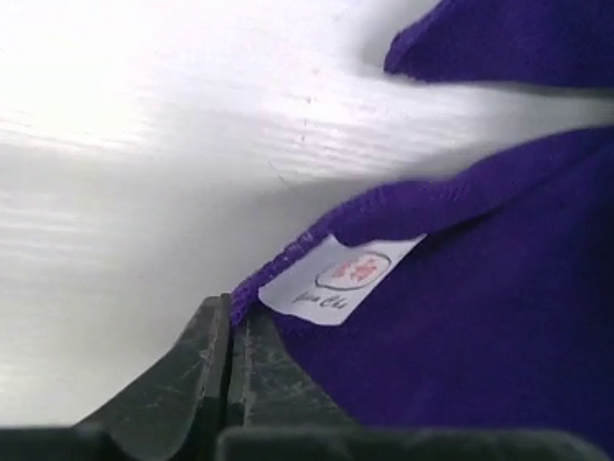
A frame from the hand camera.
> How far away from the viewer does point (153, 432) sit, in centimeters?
7.5 cm
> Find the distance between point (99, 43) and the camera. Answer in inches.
7.5 in
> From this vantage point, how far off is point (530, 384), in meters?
0.209 m
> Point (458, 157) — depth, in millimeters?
218 mm
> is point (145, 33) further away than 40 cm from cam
No
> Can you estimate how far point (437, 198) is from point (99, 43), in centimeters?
11.1 cm
